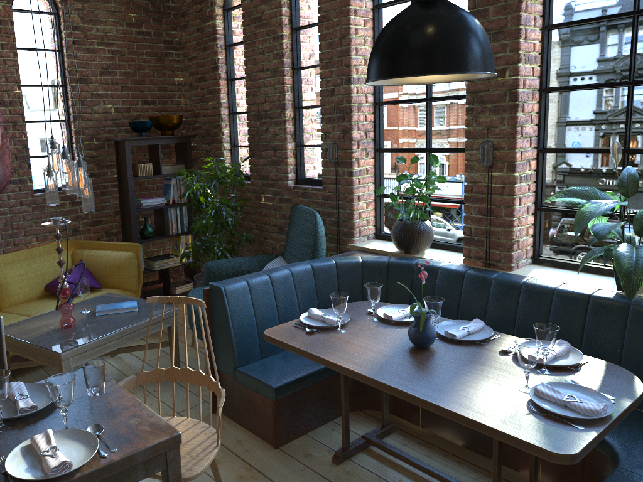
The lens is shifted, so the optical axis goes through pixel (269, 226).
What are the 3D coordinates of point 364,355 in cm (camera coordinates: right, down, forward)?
(44, 58, 251)

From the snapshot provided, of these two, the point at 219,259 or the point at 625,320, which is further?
the point at 219,259

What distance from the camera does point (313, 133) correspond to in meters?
4.48

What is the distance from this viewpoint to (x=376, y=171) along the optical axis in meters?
4.17

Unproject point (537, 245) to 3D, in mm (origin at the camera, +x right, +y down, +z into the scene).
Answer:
(1607, 114, 3315)

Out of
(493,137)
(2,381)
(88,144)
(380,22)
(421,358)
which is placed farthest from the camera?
(88,144)

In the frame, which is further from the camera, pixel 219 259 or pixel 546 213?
pixel 219 259

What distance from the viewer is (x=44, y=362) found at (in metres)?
3.25

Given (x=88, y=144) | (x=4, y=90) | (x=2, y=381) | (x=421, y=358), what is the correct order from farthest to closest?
(x=88, y=144), (x=4, y=90), (x=421, y=358), (x=2, y=381)

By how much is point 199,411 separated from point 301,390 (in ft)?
2.57

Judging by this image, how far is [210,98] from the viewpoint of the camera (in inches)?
208

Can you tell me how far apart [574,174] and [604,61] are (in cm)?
62

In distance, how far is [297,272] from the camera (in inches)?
137

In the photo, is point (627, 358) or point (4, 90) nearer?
point (627, 358)

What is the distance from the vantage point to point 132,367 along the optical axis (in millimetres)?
4095

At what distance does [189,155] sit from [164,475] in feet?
12.9

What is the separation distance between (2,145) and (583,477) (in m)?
4.58

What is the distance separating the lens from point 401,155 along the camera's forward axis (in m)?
4.02

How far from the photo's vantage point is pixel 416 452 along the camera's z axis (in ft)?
9.45

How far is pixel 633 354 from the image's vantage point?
254 centimetres

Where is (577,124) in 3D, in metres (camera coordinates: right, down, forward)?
(1.71, -0.57, 3.07)

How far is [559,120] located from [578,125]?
0.10 meters

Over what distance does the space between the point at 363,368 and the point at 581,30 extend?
219cm
